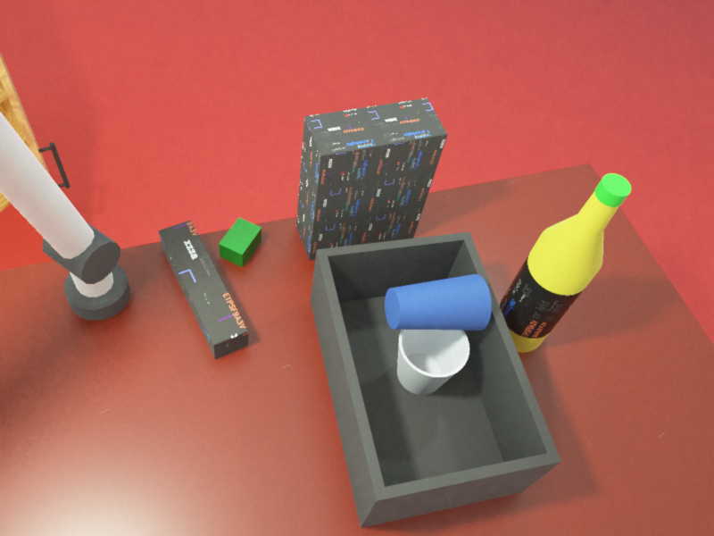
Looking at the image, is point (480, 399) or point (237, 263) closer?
point (480, 399)

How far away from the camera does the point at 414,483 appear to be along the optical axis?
0.634 meters

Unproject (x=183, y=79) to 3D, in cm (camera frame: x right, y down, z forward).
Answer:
(-59.5, -64.6, 219.4)

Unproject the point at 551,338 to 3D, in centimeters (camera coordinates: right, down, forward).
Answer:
(26.9, 9.7, 88.9)

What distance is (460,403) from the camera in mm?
815

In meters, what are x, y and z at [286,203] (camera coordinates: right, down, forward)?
(-0.216, -0.197, 1.950)

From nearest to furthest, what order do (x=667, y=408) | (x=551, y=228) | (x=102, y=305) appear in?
(x=551, y=228)
(x=102, y=305)
(x=667, y=408)

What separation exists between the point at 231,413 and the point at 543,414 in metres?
0.395

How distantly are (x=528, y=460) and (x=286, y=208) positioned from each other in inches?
54.66

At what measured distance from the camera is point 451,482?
639 millimetres

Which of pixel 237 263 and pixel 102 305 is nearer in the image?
pixel 102 305

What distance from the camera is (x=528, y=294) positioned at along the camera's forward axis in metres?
0.776

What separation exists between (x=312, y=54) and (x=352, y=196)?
169.2 centimetres

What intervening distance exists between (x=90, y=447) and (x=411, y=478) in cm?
37.2

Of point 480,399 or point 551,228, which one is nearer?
point 551,228

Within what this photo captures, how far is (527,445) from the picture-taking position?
0.710 m

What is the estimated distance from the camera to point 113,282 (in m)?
0.812

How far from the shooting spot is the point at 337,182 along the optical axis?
0.784 meters

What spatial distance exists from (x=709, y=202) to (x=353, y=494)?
76.55 inches

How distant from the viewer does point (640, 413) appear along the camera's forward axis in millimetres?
842

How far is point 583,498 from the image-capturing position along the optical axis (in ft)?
2.523

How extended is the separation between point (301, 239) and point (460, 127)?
145.0cm

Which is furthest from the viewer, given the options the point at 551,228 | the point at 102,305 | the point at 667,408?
the point at 667,408
